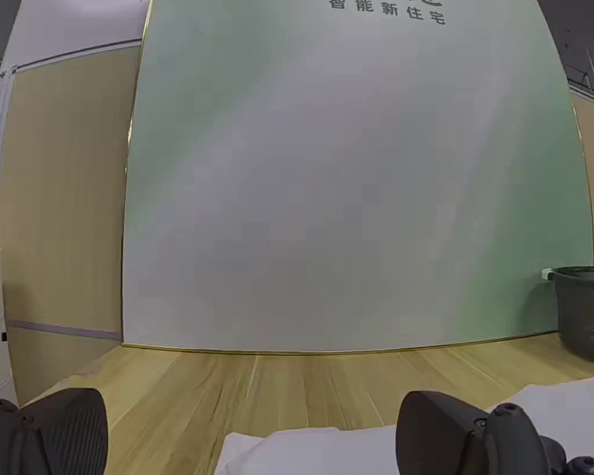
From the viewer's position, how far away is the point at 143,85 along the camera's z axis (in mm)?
587

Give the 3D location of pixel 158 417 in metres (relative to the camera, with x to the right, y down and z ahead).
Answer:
(-0.158, 0.214, 0.328)

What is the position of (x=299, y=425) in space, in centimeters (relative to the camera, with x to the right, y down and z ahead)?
(0.8, 21.6, 34.3)

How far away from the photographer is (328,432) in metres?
0.301

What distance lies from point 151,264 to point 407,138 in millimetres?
557

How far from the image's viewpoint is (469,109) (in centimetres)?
65.0

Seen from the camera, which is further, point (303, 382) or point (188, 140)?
point (188, 140)

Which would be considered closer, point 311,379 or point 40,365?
point 311,379

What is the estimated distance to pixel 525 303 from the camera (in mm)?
634

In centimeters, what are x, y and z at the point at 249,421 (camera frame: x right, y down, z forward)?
(-5.0, 21.7, 34.6)

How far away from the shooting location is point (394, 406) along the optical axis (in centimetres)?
38.7

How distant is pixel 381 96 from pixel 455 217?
0.942 ft

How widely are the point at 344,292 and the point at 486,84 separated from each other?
1.953ft

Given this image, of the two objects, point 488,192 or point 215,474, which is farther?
point 488,192

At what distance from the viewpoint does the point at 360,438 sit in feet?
0.942

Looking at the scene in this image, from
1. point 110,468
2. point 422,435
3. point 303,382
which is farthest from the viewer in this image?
point 303,382

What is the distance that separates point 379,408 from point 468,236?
409mm

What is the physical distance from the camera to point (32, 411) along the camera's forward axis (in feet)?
0.188

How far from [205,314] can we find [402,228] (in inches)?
15.85

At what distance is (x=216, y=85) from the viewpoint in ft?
1.971

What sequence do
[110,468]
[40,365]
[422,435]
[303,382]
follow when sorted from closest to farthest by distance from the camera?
[422,435] < [110,468] < [303,382] < [40,365]

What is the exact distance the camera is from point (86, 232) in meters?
0.579

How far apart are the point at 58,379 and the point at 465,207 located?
956mm
